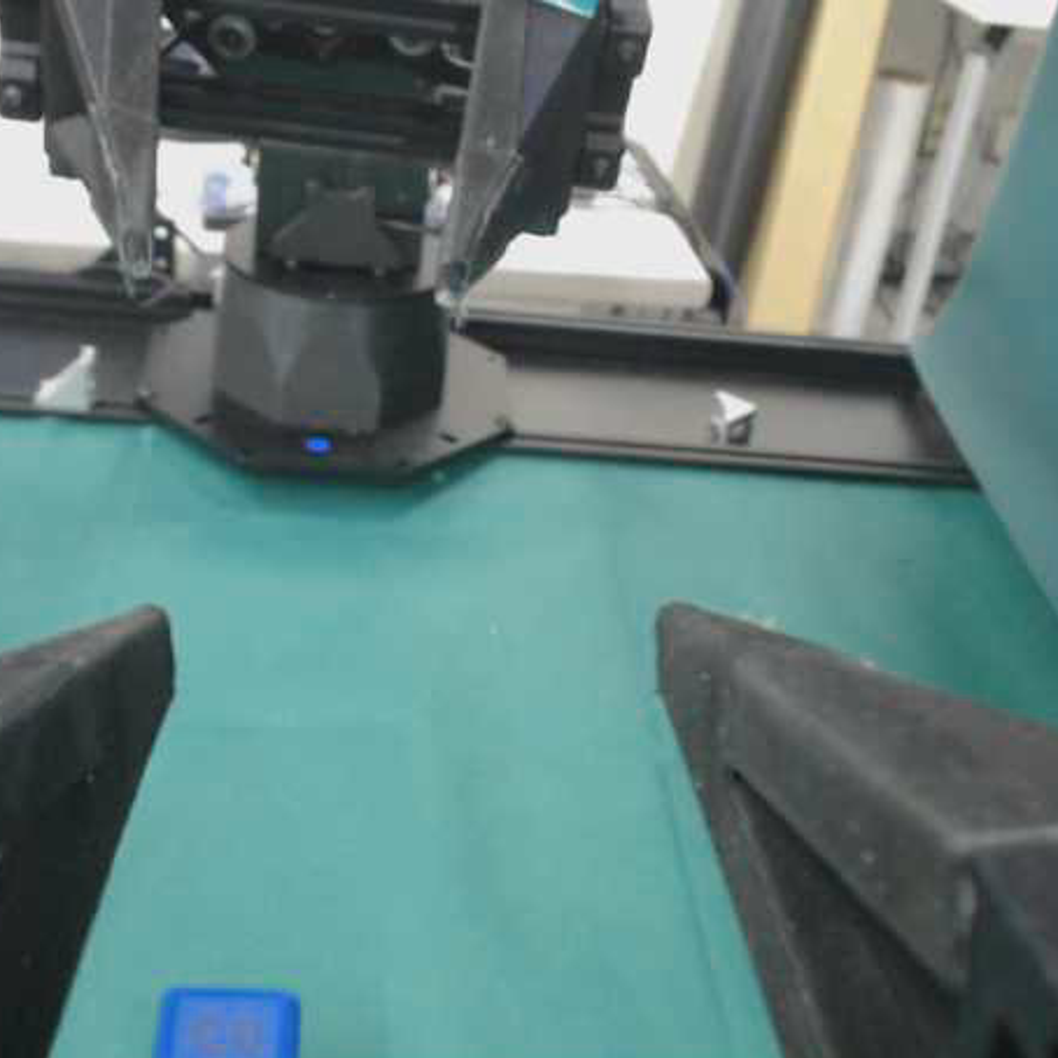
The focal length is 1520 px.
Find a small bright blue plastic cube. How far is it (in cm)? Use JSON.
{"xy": [224, 1038], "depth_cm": 40.9}
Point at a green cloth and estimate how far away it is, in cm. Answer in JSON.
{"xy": [415, 814], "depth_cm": 56.5}
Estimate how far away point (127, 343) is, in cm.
83.4
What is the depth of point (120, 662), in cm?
13.8
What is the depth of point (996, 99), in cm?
189.2
